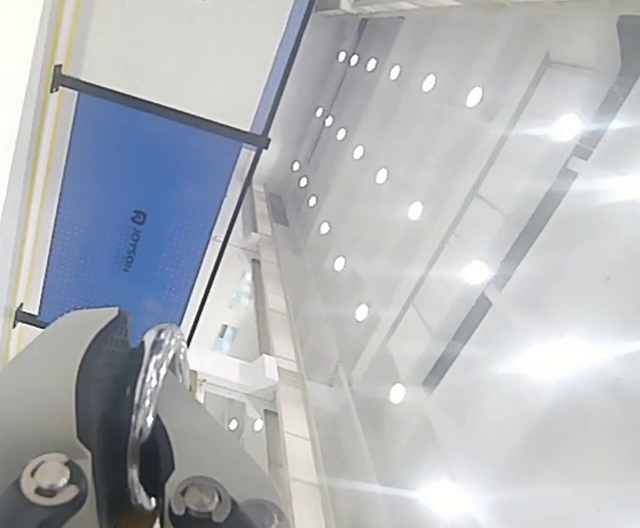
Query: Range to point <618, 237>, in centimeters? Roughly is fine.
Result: 527
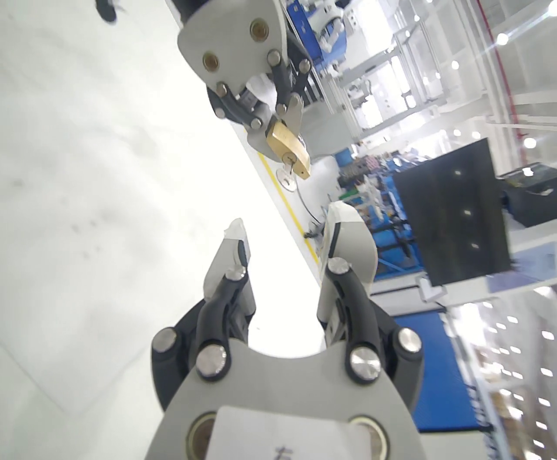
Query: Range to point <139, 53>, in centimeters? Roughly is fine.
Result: 34
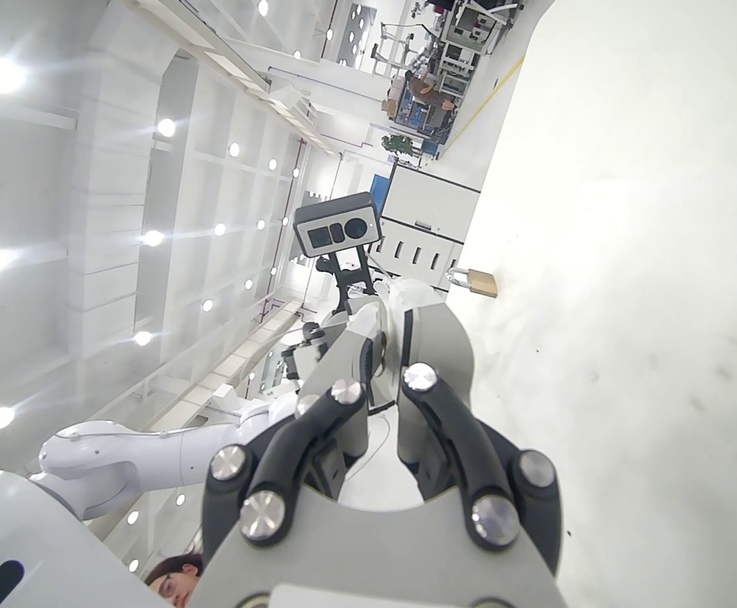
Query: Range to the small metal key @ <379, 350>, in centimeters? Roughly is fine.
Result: 12
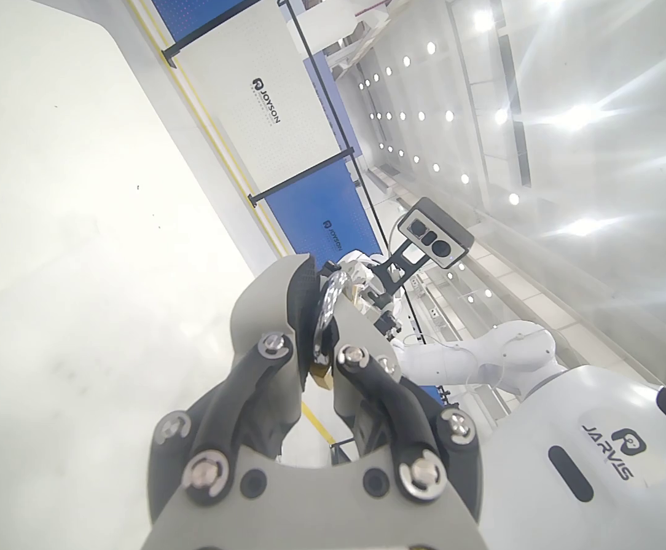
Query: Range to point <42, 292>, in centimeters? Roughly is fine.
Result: 24
